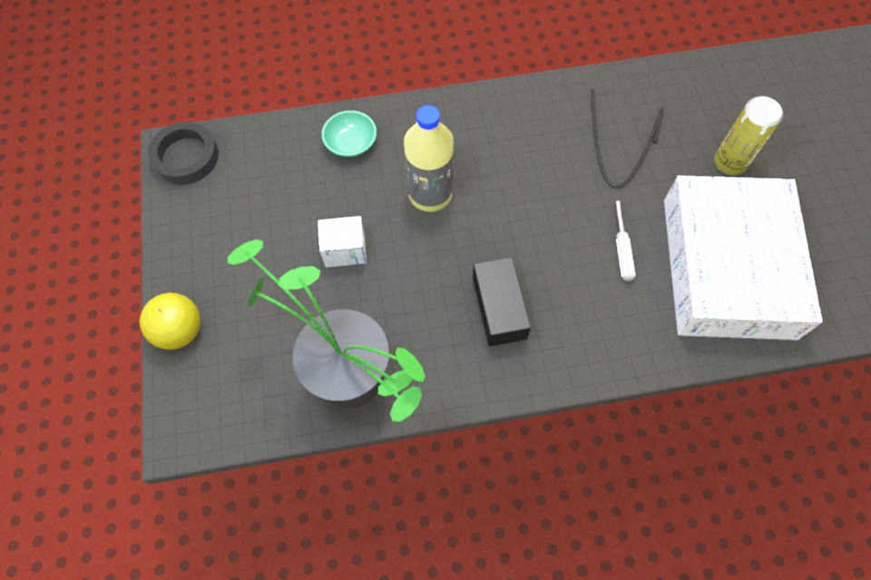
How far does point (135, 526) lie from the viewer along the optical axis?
1.572 meters

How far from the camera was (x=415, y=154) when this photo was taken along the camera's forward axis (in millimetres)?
960

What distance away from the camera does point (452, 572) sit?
1.526 meters

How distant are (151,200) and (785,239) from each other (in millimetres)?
954

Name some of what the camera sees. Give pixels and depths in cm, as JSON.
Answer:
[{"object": "box", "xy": [342, 241], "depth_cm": 100.0}]

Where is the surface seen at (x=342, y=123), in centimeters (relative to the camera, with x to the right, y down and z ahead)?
(-15.3, -27.4, 114.2)

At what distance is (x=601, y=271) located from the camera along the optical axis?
1040mm

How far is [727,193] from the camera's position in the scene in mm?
1010

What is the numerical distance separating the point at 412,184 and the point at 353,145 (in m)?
0.160

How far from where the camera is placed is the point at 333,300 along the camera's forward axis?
1025mm

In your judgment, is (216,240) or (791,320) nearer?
(791,320)

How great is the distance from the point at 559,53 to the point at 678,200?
4.092ft

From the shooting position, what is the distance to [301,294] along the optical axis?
1.029m

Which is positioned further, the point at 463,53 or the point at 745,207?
the point at 463,53

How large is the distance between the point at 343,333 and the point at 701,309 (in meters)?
0.481

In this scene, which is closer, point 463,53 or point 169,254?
point 169,254

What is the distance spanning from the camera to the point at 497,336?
959mm

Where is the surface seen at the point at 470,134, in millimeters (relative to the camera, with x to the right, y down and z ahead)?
(58, -256, 1143)
